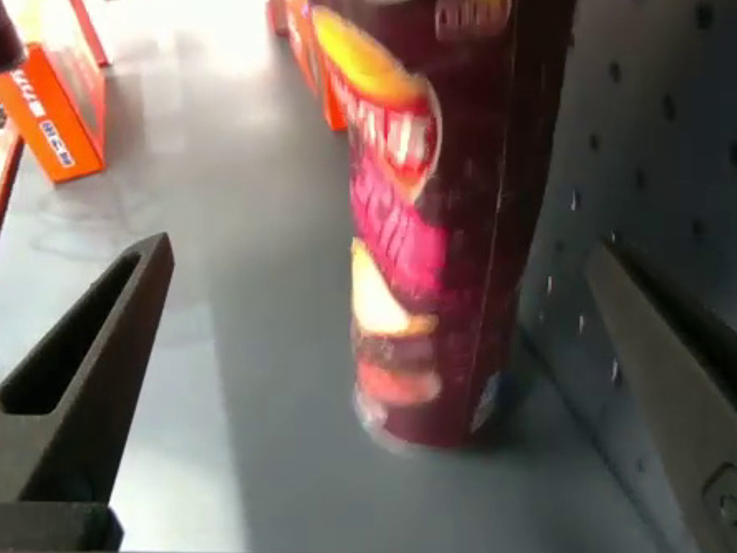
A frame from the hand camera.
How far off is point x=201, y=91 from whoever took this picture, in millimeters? 478
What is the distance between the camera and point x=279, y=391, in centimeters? 27
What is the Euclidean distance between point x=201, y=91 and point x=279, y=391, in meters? 0.32
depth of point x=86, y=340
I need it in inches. 4
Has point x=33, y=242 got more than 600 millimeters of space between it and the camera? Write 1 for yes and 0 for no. 0
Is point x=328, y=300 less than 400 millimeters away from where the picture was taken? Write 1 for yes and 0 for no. 1
